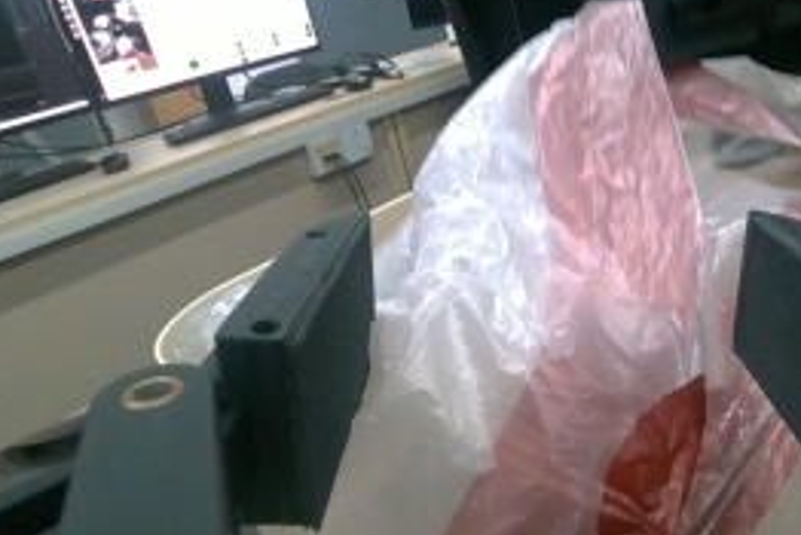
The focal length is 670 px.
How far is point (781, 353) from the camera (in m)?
0.091
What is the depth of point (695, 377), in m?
0.116
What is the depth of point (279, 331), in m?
0.071
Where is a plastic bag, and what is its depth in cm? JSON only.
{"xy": [616, 191], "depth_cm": 14.0}
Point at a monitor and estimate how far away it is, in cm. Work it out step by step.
Position in the image: (184, 7)
Opposite edges: (71, 44), (306, 7)
Apparent span = √((306 - 71)² + (44 - 7)²) = 238 px
Real span ≈ 58.9 cm
Distance = focal length × real span / apparent span = 670 × 58.9 / 238 = 165.8 cm
